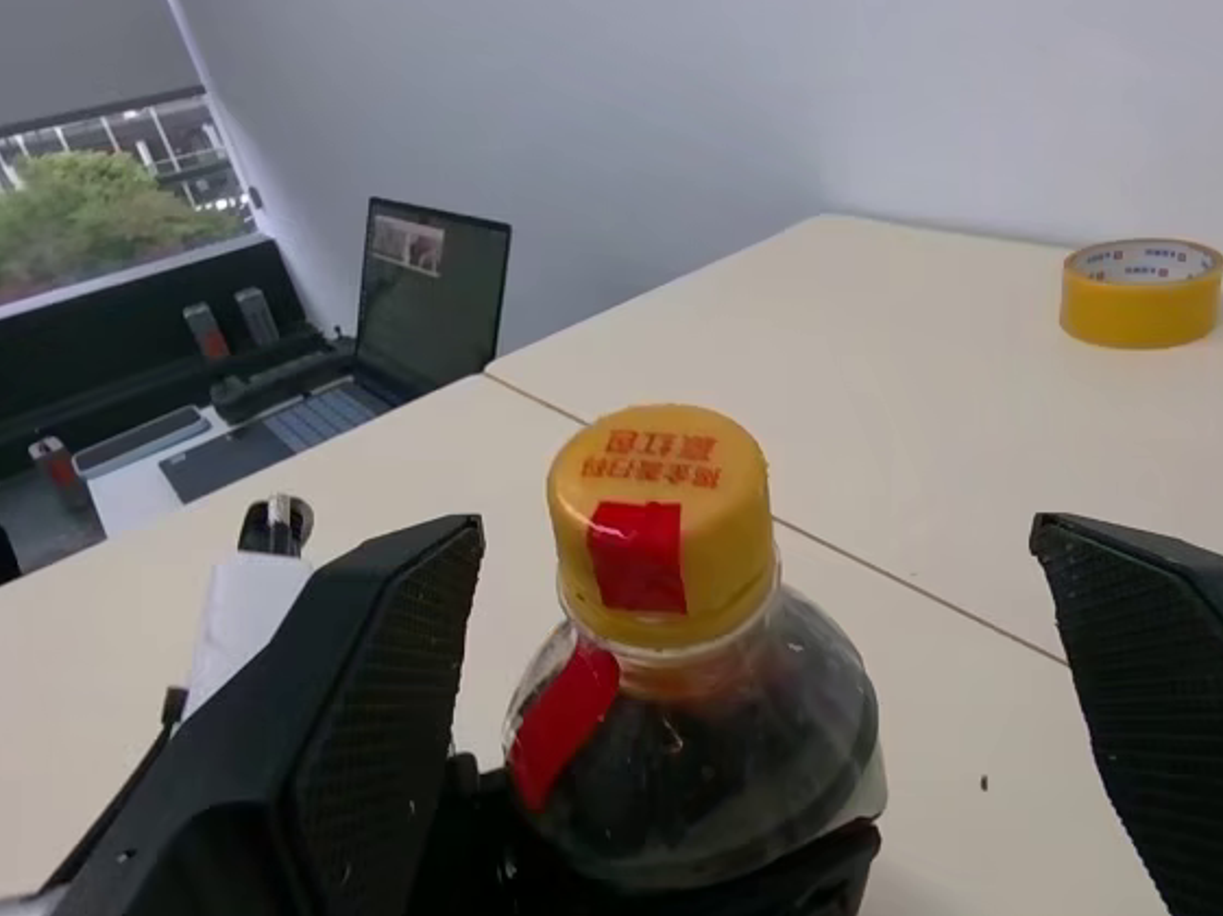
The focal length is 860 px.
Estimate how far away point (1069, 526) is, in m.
0.097
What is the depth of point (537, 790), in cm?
11.2
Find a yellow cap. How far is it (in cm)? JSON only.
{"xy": [659, 491], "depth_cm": 9.1}
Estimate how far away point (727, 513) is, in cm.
8.9
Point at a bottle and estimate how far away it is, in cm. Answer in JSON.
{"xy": [692, 727], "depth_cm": 10.7}
